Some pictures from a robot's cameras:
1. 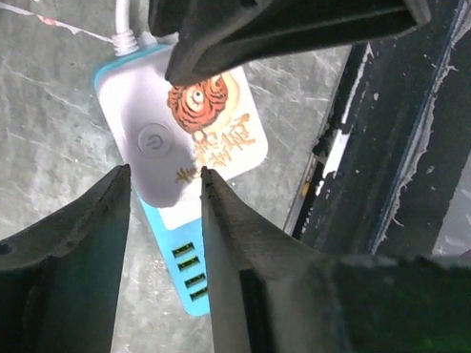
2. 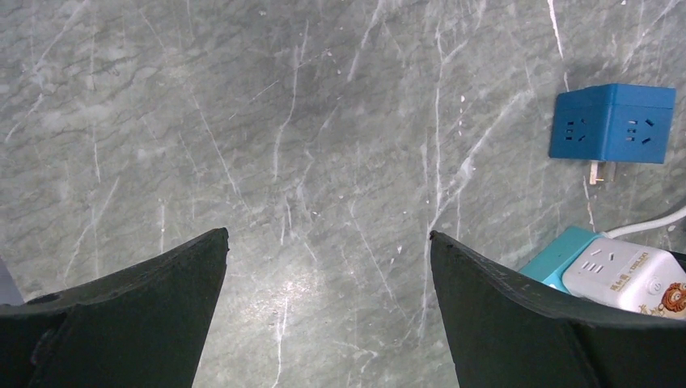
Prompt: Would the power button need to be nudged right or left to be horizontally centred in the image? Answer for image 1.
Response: right

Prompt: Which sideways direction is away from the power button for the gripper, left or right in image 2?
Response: left

